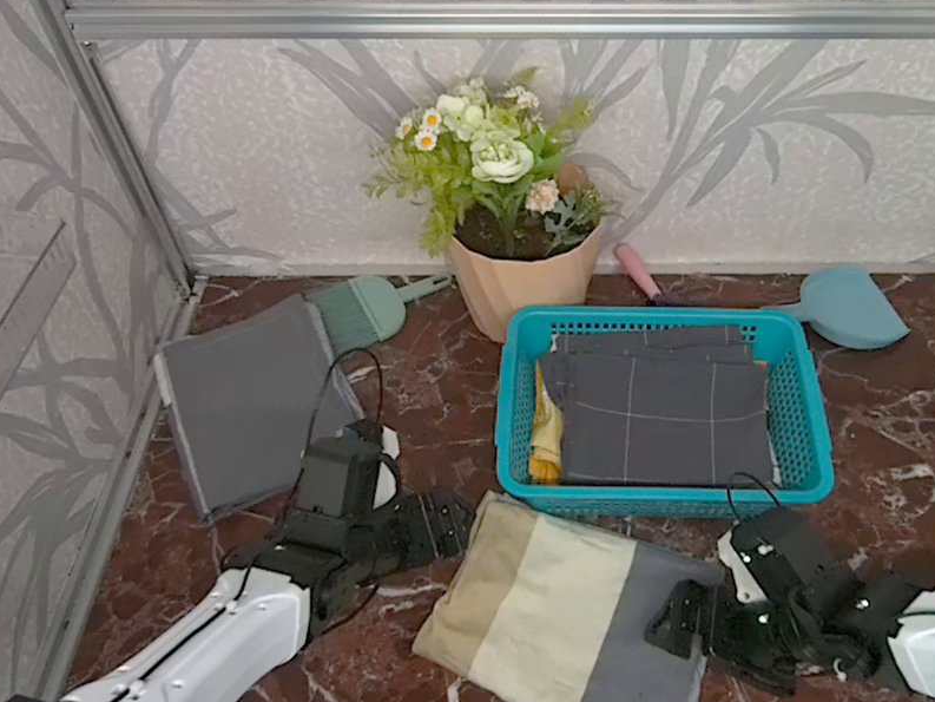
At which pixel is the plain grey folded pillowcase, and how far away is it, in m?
(268, 374), 1.103 m
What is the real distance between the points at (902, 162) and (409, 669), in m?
0.876
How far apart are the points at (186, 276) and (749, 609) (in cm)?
90.9
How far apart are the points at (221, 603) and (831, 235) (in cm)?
96.7
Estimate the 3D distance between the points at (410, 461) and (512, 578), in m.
0.215
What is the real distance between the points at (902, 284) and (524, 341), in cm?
56.9
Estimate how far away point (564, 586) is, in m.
0.919
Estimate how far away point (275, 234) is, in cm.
122.7
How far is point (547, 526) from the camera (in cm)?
94.8
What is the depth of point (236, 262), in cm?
126.4
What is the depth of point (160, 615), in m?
0.918
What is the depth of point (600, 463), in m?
0.984
